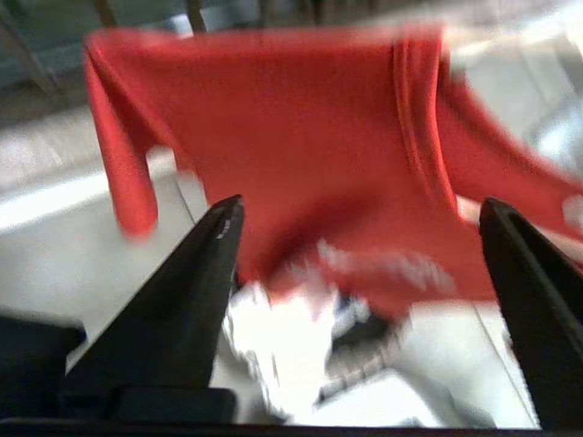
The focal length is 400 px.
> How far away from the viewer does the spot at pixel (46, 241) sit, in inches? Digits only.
39.3
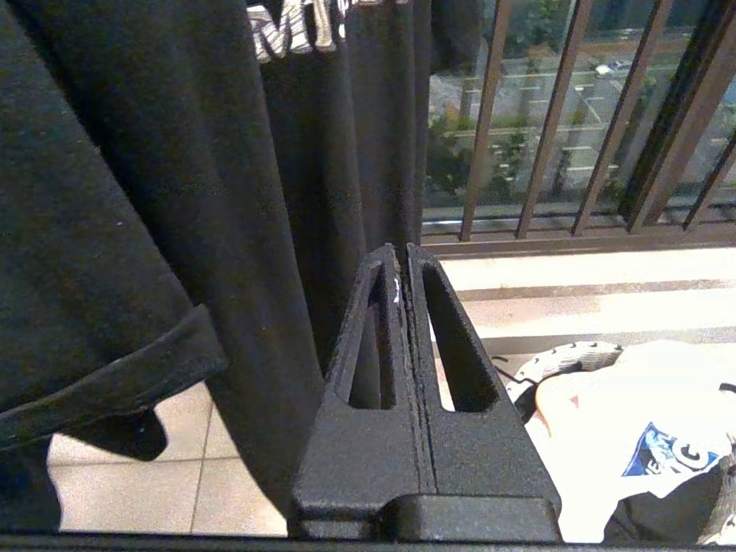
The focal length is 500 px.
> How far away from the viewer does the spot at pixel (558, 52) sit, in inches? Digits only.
34.5
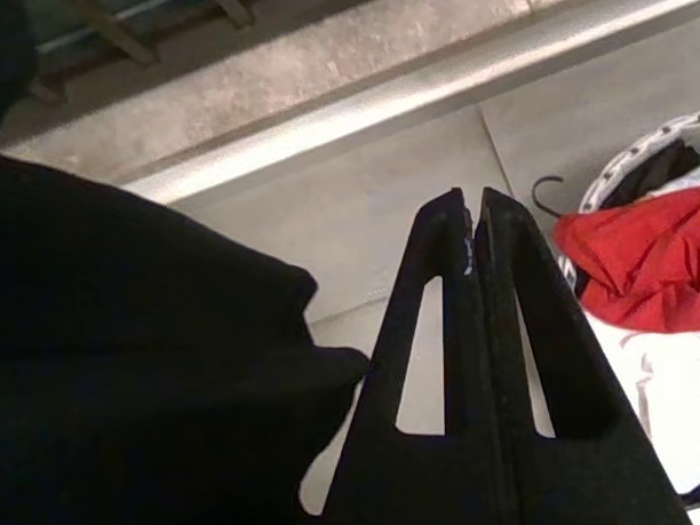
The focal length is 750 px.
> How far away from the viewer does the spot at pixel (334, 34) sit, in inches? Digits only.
37.3
